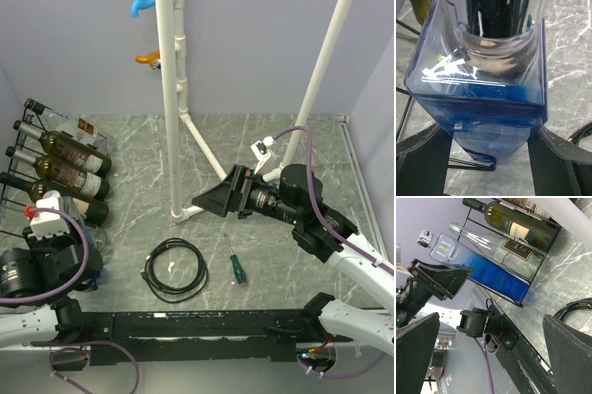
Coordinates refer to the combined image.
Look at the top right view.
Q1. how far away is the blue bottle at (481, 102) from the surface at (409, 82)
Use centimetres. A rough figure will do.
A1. It's about 3 cm.

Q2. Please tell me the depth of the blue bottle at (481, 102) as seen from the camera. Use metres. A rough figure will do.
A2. Roughly 0.07 m.

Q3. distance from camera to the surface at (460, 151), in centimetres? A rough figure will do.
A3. That's 35 cm.

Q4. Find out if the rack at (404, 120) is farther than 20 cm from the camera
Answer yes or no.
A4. yes

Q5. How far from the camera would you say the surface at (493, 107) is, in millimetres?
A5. Somewhere near 70 mm.

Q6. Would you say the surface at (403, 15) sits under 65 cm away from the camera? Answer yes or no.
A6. yes

